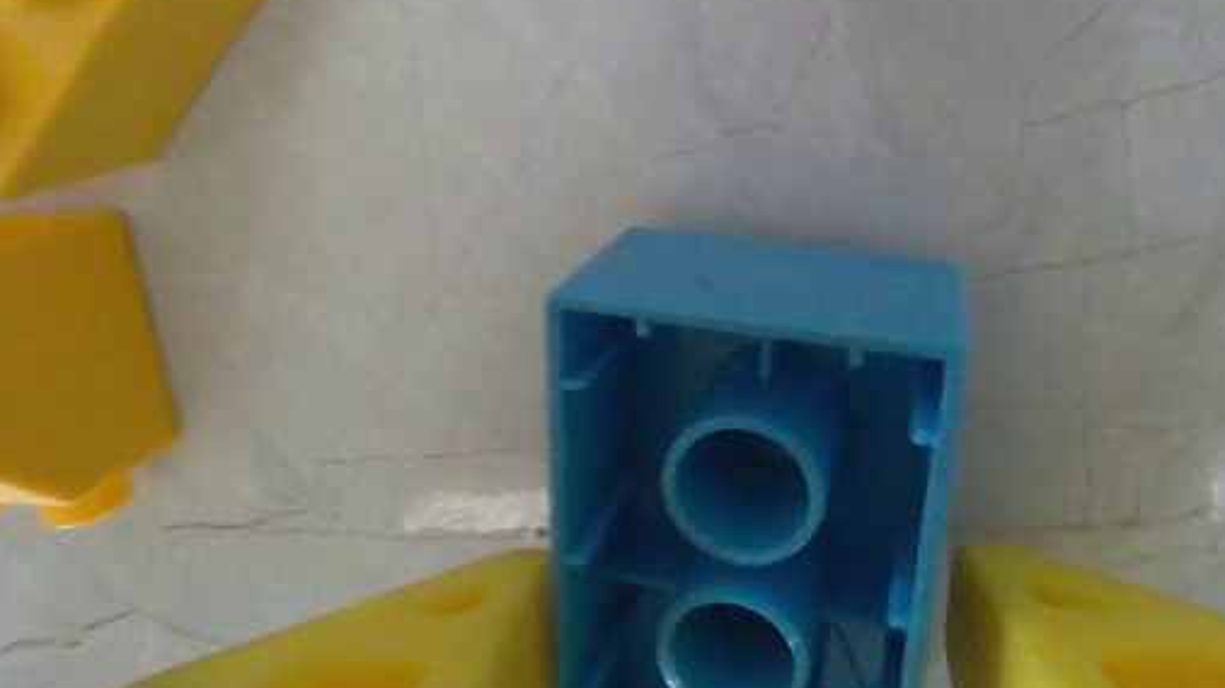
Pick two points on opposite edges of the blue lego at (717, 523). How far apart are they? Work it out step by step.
Physical size ~ 3.0 cm
Opposite edges: (555, 523), (945, 523)
Size in the image = 945 - 555 = 390 px
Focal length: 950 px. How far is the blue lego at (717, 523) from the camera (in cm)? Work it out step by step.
Depth = focal length * physical size / size in the image = 950 * 3.0 / 390 = 7.3 cm
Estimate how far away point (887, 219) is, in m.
0.09
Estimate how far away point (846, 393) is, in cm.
8.1
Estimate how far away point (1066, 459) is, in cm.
9.2
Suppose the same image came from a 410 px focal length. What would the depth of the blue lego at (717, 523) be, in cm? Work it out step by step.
Depth = focal length * physical size / size in the image = 410 * 3.0 / 390 = 3.2 cm
